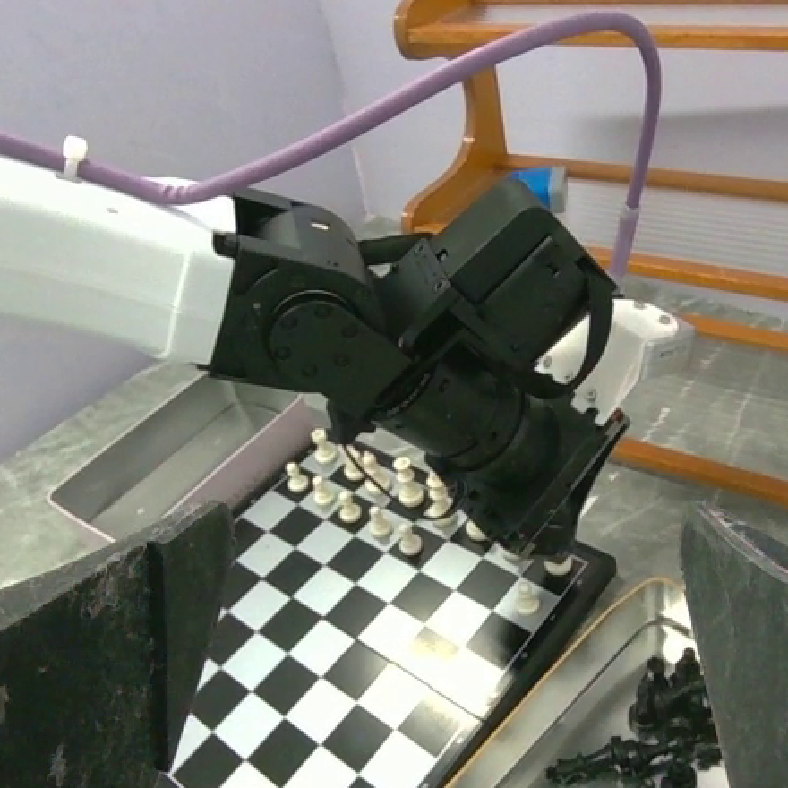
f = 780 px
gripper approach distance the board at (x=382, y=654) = 12.4cm
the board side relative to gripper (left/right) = Left
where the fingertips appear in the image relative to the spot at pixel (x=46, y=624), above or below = Above
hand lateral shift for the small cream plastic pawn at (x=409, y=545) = Left 4.7cm
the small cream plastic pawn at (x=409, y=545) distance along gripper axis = 20.8cm
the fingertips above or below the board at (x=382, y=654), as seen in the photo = Above
